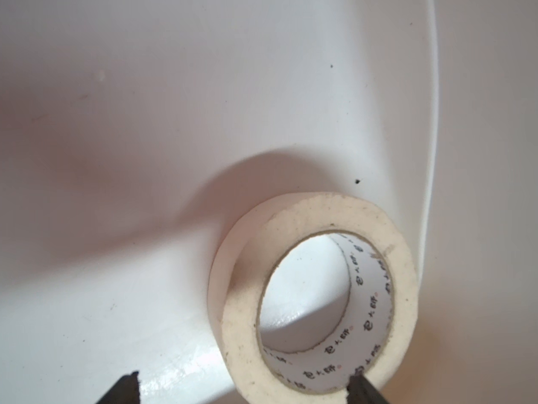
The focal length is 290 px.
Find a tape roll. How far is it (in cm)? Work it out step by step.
Position in the image: (292, 386)
Endpoints: (218, 343), (414, 267)
Apparent span = sqrt((414 - 218)**2 + (343 - 267)**2) = 210 px
True span ~ 11.1 cm
Distance from the camera = focal length * true span / apparent span = 290 * 11.1 / 210 = 15.3 cm
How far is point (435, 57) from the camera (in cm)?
14.2
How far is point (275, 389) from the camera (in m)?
0.14
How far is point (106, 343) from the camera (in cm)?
15.0
